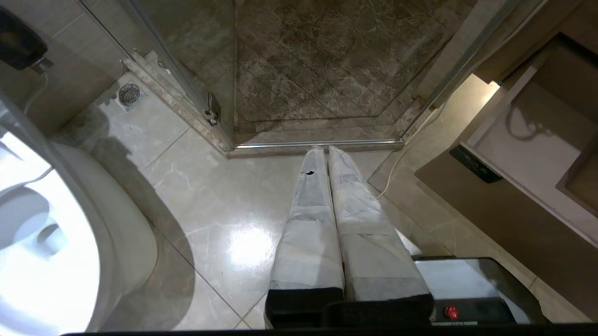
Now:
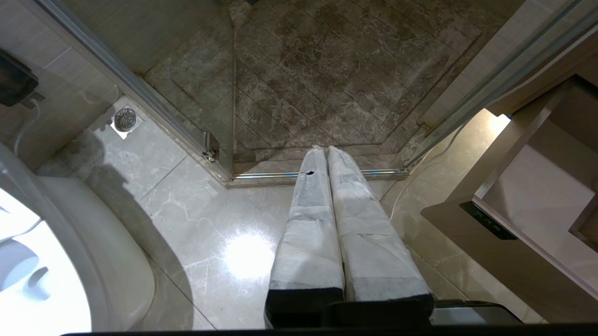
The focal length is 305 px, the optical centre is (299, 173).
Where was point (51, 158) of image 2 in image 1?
[57, 131]
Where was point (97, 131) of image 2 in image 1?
[102, 106]
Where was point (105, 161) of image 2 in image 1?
[110, 134]
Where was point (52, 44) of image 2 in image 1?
[60, 13]
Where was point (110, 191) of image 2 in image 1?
[115, 161]
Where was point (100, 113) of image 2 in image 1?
[105, 88]
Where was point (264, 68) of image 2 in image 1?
[264, 45]
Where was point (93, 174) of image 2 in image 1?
[98, 146]
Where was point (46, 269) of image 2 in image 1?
[55, 225]
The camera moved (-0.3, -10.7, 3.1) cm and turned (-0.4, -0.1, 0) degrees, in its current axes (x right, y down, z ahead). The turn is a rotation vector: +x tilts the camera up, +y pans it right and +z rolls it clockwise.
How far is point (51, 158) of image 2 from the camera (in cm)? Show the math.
Match in image 1: (57, 131)
Lens distortion: small
Corrected for the turn = (57, 131) rotated by (0.4, 0.1, 0) degrees = (58, 129)
Disparity in y = 129 - 158 = -29 px
Pixels from centre = 129 - 173 = -44 px
Depth = (focal length * move down - pixels from centre * move ahead) / disparity = (305 * (-10.7) - (-44) * 3.1) / (-29) = (-3263.5 - (-136.4)) / (-29) = -3127.1 / (-29) = 107.8 cm
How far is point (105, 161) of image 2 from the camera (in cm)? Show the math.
Match in image 1: (110, 134)
Lens distortion: small
Corrected for the turn = (110, 134) rotated by (0.4, 0.1, 0) degrees = (111, 132)
Disparity in y = 132 - 161 = -29 px
Pixels from centre = 132 - 173 = -41 px
Depth = (focal length * move down - pixels from centre * move ahead) / disparity = (305 * (-10.7) - (-41) * 3.1) / (-29) = (-3263.5 - (-127.1)) / (-29) = -3136.4 / (-29) = 108.2 cm
